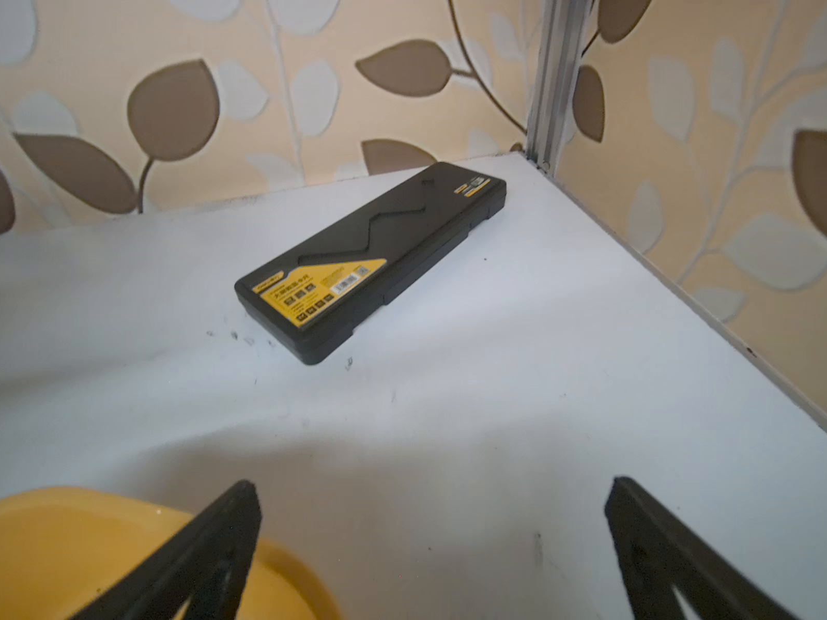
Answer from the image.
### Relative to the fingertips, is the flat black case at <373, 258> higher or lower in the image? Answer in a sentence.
In the image, the flat black case at <373, 258> appears higher than the fingertips.

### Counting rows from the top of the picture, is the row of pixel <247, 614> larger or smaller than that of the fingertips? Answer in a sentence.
The row number is larger for pixel <247, 614>.

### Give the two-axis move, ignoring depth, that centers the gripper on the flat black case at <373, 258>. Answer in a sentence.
The alignment correction needed for the flat black case at <373, 258> in the gripper's own frame is 4.2 centimetres left and 0.0 centimetres up.

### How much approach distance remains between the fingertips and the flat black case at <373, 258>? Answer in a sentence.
To be level with the flat black case at <373, 258>, the gripper must still advance 18.5 centimetres.

